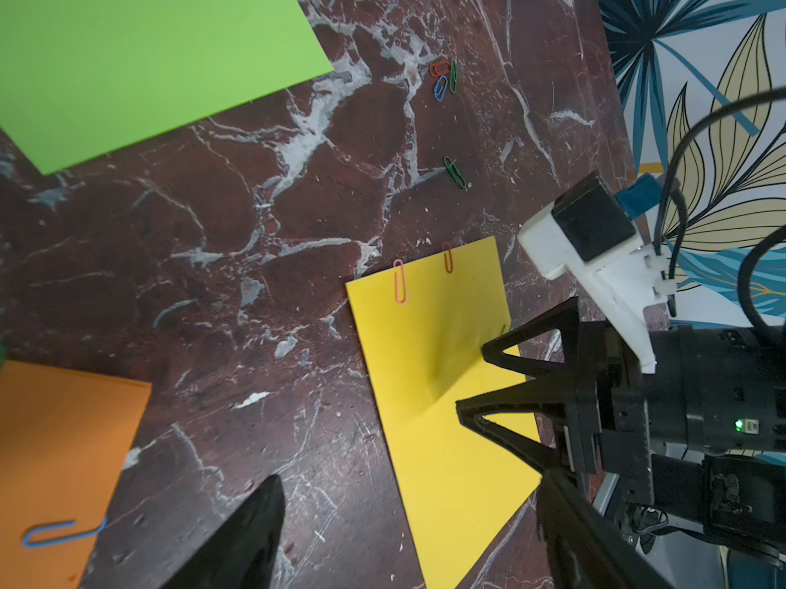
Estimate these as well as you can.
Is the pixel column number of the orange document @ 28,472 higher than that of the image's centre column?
No.
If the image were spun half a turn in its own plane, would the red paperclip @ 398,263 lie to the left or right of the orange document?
Left.
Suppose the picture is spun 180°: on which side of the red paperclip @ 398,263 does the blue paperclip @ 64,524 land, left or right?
Right.
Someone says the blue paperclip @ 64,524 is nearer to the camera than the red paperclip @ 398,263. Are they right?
Yes.
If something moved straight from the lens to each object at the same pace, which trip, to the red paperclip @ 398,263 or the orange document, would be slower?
The red paperclip.
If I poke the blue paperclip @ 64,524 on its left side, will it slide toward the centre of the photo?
Yes.
